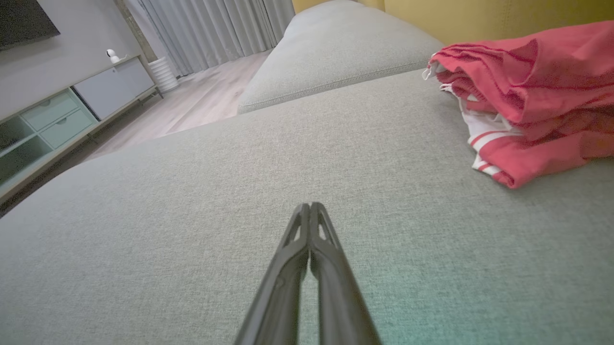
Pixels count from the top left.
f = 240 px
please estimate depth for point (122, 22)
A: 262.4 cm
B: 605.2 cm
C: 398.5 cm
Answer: A: 262.4 cm
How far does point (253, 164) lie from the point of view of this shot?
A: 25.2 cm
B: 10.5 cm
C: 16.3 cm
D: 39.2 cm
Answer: A: 25.2 cm
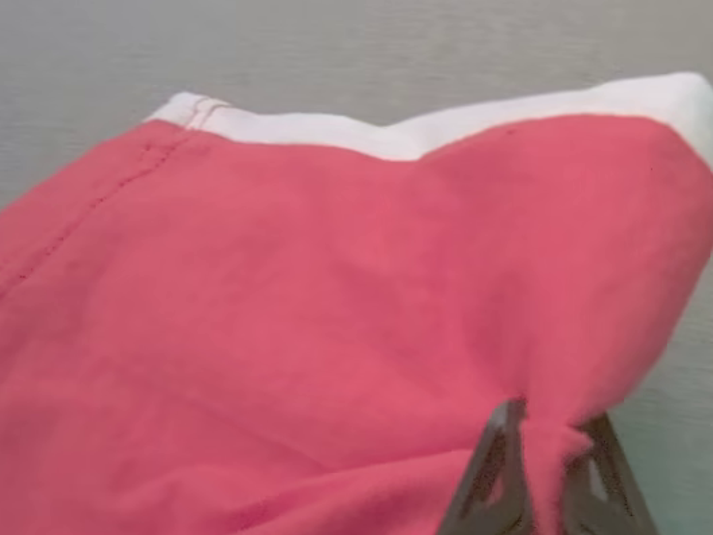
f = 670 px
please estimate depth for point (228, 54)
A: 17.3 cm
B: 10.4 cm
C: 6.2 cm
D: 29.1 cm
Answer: D: 29.1 cm
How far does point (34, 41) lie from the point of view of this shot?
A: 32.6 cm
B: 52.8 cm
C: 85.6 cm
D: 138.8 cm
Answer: A: 32.6 cm
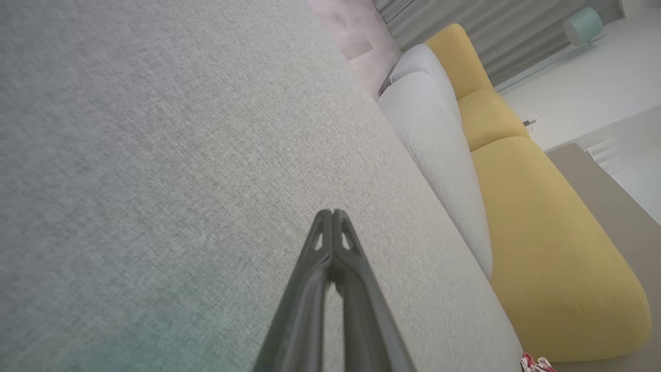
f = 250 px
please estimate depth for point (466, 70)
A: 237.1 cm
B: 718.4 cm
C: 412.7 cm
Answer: A: 237.1 cm
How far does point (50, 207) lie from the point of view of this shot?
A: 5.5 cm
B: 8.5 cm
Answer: B: 8.5 cm
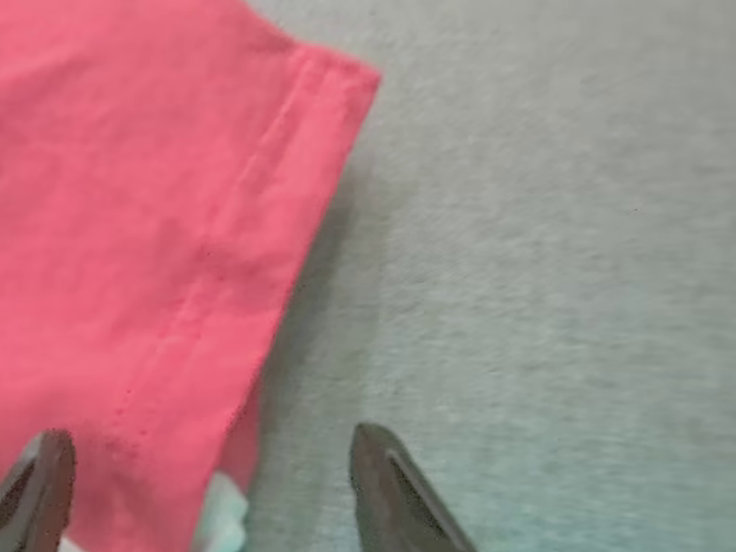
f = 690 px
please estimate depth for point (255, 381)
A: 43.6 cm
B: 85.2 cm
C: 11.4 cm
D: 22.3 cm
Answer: C: 11.4 cm
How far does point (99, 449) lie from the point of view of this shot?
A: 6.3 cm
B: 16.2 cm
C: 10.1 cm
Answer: C: 10.1 cm
